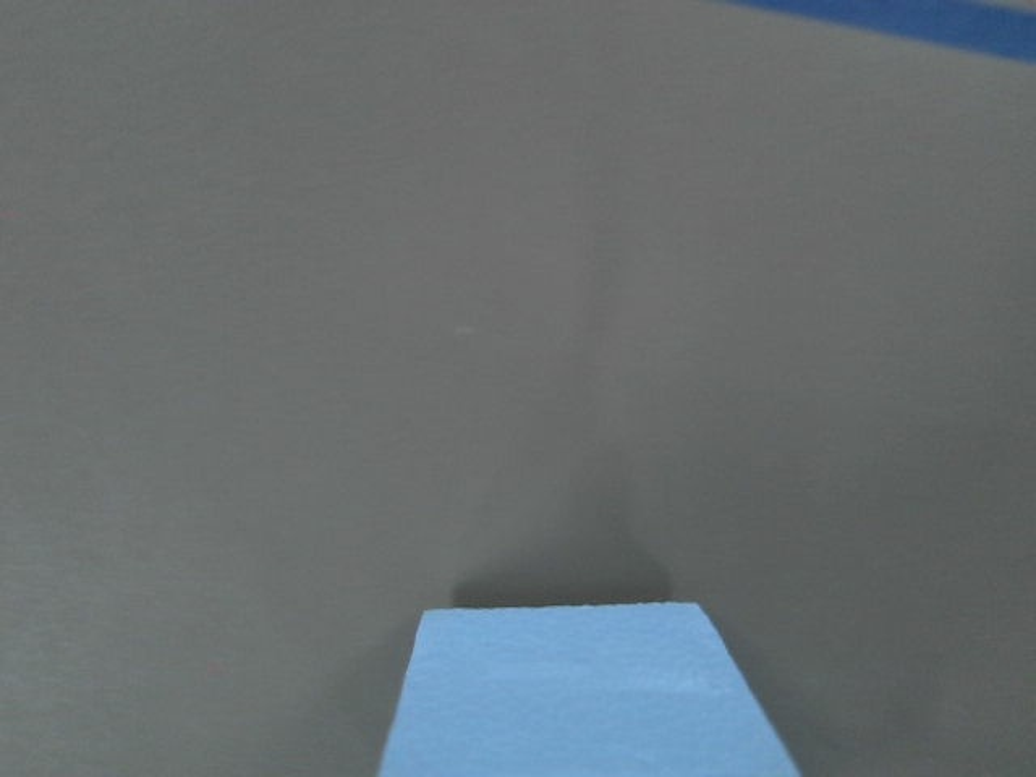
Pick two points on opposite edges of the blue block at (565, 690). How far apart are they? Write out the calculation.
Physical size ≈ 5.9 cm
Opposite edges: (403, 690), (748, 690)
Apparent size = 748 - 403 = 345 px
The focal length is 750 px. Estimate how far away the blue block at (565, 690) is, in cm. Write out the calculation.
Distance = focal length × physical size / apparent size = 750 × 5.9 / 345 = 12.8 cm
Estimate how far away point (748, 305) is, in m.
0.167
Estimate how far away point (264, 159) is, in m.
0.161
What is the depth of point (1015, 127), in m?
0.163
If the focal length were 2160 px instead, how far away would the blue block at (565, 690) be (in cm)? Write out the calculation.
Distance = focal length × physical size / apparent size = 2160 × 5.9 / 345 = 36.9 cm
